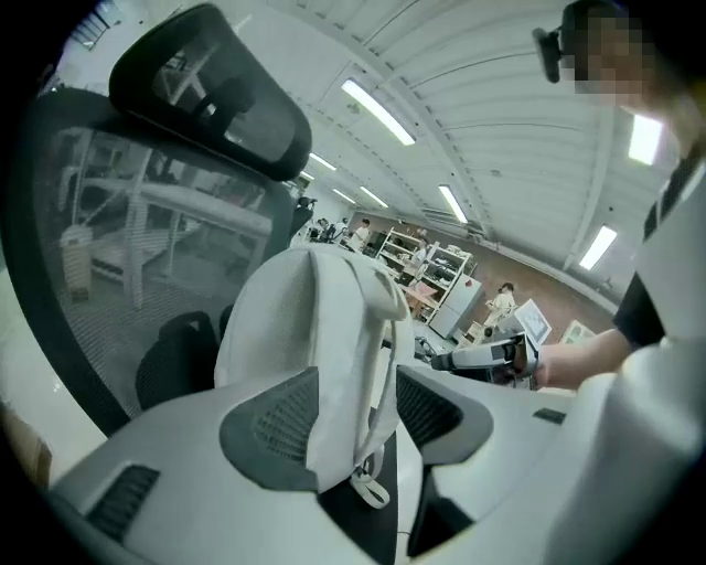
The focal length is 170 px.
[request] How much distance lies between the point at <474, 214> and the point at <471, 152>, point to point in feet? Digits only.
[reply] 5.8
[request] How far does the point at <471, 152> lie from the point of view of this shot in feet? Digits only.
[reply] 5.8
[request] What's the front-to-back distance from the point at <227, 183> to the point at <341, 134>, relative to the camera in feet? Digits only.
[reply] 8.5
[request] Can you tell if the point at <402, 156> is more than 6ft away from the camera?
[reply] yes
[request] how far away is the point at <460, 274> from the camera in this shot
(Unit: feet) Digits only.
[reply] 11.8
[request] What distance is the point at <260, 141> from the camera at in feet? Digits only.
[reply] 0.7
